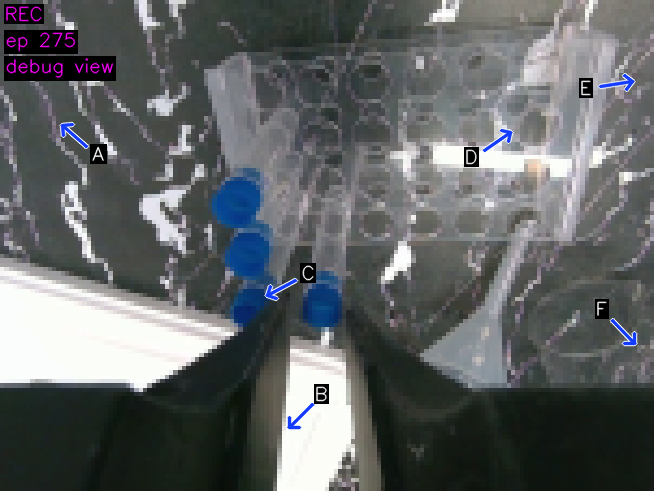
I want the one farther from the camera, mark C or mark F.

mark F

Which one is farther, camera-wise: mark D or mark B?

mark B

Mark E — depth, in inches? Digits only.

6.7

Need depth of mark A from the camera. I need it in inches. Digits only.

8.3

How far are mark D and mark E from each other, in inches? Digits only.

1.8

